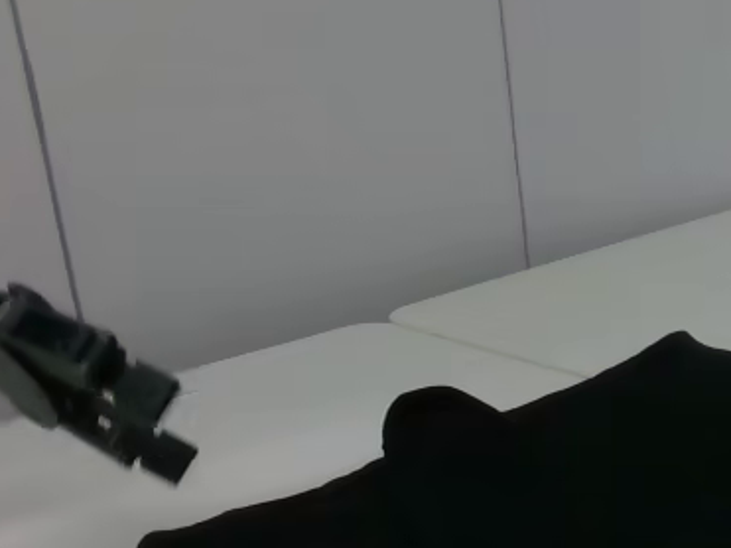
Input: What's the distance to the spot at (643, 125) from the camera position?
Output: 1089 millimetres
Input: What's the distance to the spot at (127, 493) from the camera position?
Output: 642 millimetres
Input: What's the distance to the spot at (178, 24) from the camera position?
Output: 901 millimetres
